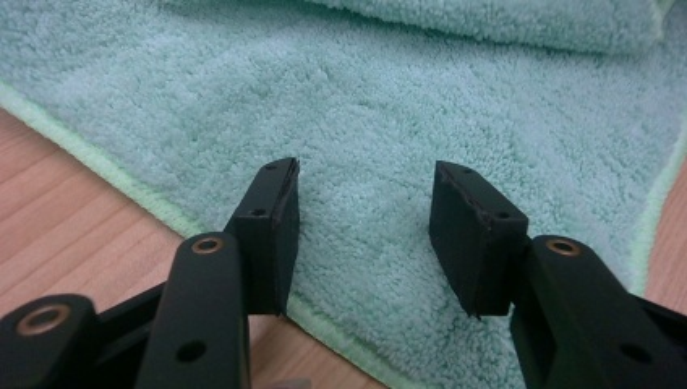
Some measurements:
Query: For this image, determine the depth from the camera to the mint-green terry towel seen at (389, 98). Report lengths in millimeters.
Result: 138 mm
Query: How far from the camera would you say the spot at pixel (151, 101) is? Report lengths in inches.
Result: 4.5 in
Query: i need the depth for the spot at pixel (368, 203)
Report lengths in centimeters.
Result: 10.7 cm
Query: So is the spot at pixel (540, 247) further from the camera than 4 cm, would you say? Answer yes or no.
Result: yes
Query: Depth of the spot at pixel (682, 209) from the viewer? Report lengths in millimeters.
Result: 131 mm
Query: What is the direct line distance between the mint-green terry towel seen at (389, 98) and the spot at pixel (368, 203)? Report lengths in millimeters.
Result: 52 mm
